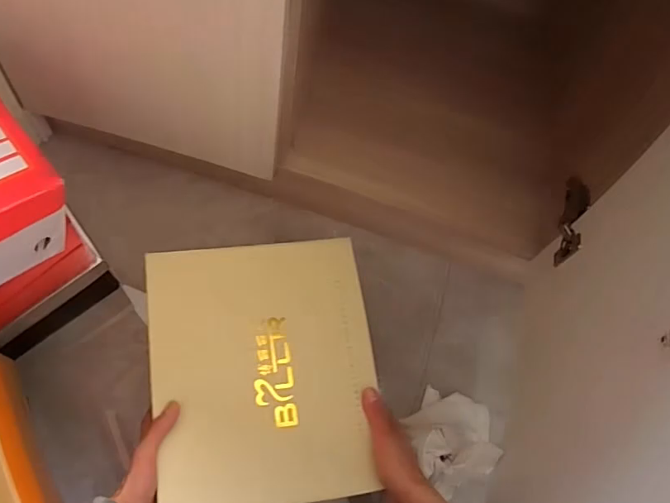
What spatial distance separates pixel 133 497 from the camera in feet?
1.410

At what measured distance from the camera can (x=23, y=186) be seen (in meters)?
0.363

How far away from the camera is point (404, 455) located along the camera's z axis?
50.2 centimetres

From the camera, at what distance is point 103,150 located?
0.728m

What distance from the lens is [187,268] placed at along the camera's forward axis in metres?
0.550

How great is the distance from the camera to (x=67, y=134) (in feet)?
2.399

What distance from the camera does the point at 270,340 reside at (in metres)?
0.541

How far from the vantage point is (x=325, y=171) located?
67.9 centimetres

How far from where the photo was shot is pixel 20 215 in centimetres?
35.9
